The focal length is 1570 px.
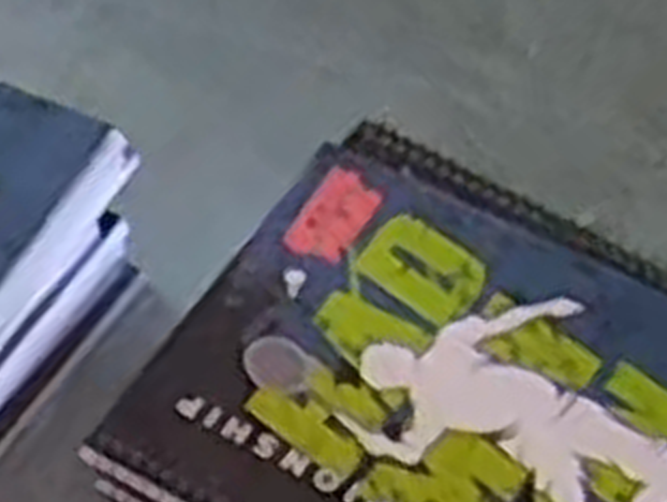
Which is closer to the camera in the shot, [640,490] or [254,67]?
[640,490]

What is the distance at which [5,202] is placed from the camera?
0.499 meters

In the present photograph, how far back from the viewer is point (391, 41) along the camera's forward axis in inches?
25.74

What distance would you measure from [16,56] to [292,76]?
114 mm

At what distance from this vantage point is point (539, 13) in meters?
0.653

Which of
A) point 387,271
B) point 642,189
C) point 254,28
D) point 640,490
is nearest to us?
point 640,490

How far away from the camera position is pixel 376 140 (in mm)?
582

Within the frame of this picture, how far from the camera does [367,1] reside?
664 mm

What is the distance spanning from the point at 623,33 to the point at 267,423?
0.806 feet

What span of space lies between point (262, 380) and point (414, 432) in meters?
0.054

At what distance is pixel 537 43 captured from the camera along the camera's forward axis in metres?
0.645

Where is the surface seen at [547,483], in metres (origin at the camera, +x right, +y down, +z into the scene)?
(0.067, 0.072, 0.490)

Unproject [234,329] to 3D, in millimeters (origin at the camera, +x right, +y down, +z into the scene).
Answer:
(-33, 26, 525)

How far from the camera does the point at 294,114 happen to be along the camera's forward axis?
63.6cm

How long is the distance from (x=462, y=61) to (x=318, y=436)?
0.206m

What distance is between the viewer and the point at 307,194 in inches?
21.82

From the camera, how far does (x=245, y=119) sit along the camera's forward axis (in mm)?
635

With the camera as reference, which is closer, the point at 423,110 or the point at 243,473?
the point at 243,473

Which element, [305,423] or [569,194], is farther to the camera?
[569,194]

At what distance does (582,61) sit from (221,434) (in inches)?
9.21

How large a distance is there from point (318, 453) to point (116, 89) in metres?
0.215

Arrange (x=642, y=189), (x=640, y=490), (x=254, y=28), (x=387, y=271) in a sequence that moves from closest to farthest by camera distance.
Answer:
(x=640, y=490)
(x=387, y=271)
(x=642, y=189)
(x=254, y=28)

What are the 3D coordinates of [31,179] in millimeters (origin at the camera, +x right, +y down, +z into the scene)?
(-97, -23, 505)
